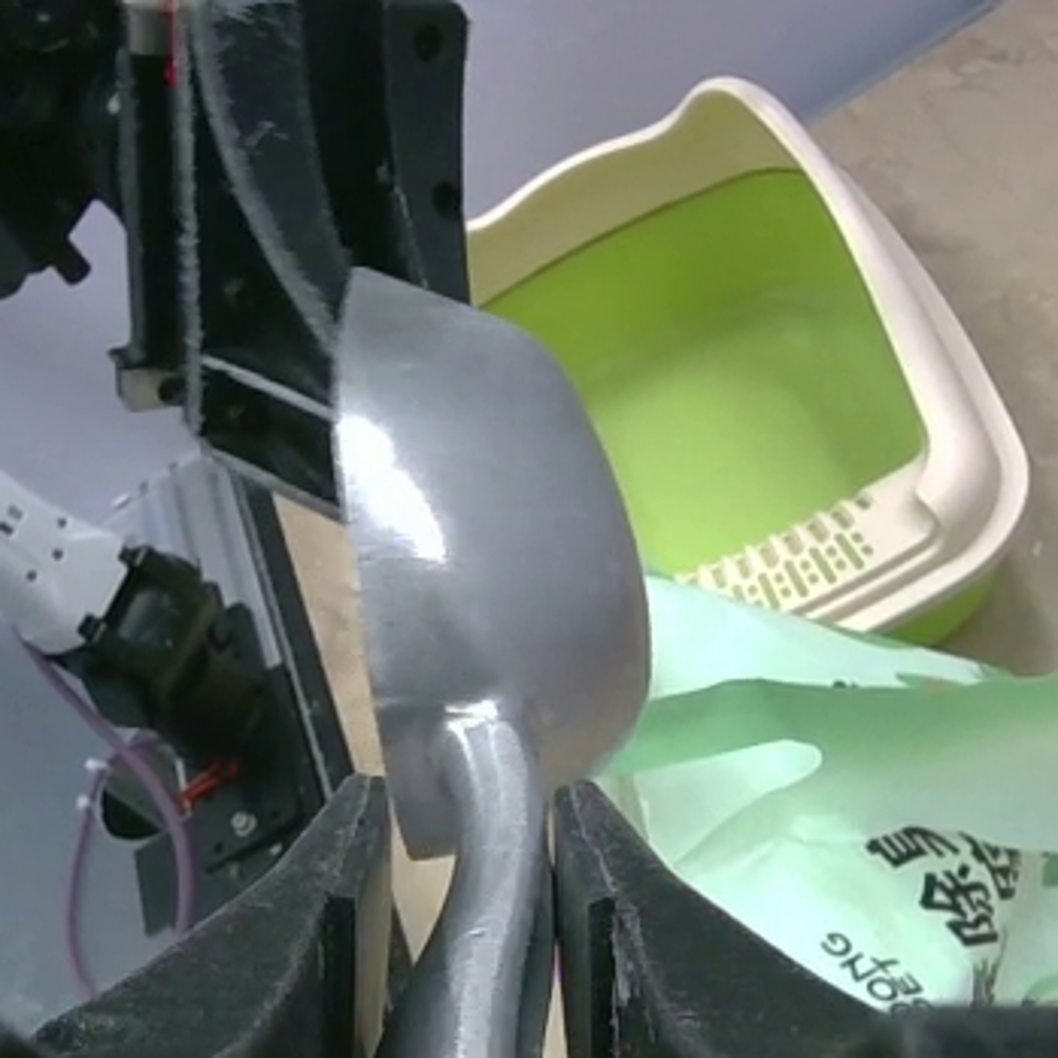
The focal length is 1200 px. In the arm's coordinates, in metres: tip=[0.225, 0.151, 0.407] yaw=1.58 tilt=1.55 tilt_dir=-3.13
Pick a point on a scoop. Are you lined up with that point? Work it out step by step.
Scoop: at (504, 610)
Spot straight below the gripper: (477, 797)
Error right in the picture ≈ 0.007 m
Error up in the picture ≈ 0.022 m
Picture right, in the arm's axes = (cos(yaw), sin(yaw)) = (cos(1.58), sin(1.58)) = (-0.009, 1.000)
Picture up, in the arm's axes = (-sin(yaw), cos(yaw)) = (-1.000, -0.009)
Move = error right × picture right + error up × picture up = 0.007 × (-0.009, 1.000) + 0.022 × (-1.000, -0.009) = (-0.022, 0.007) m
New position = tip + move = (0.225, 0.151) + (-0.022, 0.007) = (0.203, 0.158) m
Distance to move = √((-0.022)² + 0.007²) = 0.023 m
Lined up (within 0.02 m)? 0.023 ≥ 0.02, so no
